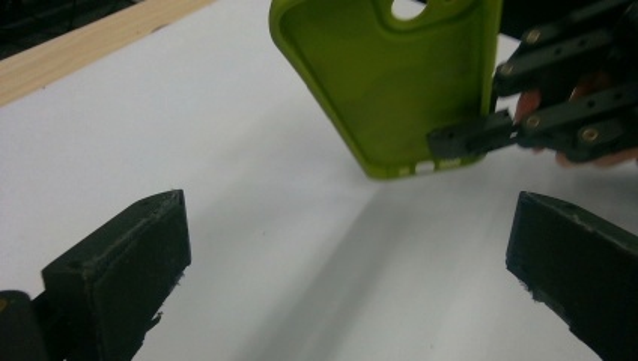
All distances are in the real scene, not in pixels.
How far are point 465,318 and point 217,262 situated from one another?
163mm

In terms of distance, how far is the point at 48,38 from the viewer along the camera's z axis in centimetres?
135.6

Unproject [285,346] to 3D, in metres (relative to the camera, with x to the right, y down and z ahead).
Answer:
(-0.019, 0.095, 0.187)

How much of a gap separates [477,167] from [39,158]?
34.7 cm

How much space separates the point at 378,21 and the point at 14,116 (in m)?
0.30

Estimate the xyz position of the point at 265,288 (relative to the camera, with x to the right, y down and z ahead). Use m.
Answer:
(-0.034, 0.067, 0.205)

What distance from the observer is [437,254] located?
23.0 centimetres

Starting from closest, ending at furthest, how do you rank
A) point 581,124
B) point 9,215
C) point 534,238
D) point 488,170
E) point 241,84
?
1. point 534,238
2. point 581,124
3. point 9,215
4. point 488,170
5. point 241,84

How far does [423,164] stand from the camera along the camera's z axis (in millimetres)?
216

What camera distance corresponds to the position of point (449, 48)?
0.448 ft

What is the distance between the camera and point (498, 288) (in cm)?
22.0

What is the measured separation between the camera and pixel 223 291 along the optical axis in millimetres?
201

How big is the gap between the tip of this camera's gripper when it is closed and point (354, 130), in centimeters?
7.9

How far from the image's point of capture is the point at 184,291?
198 millimetres

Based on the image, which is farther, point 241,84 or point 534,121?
point 241,84

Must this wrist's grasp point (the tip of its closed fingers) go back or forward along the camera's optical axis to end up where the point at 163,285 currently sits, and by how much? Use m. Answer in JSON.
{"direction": "back", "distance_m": 0.039}

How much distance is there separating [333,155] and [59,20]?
1775 mm

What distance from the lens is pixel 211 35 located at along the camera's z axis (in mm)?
349

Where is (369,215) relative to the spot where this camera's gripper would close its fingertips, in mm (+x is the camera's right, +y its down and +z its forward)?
(28, 18, 129)

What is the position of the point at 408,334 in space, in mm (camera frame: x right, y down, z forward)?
(54, 93, 197)

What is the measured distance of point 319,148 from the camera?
0.901 feet

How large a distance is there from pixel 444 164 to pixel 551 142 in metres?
0.07

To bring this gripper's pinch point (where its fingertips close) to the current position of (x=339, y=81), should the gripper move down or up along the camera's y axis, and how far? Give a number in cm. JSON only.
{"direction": "up", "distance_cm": 5.3}

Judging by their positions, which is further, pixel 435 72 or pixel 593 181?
pixel 593 181

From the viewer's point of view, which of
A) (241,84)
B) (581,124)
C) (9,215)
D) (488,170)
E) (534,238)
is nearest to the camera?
(534,238)
